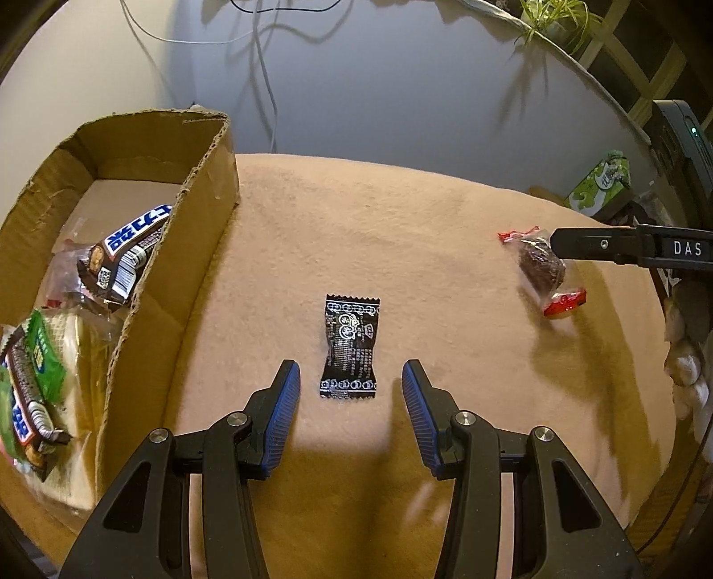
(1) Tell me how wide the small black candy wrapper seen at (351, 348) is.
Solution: 2.2 cm.
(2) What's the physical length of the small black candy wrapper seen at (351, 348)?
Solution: 5.1 cm.
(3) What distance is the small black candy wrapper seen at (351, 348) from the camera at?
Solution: 13.0 cm.
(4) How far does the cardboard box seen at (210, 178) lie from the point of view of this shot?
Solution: 10.7 cm.
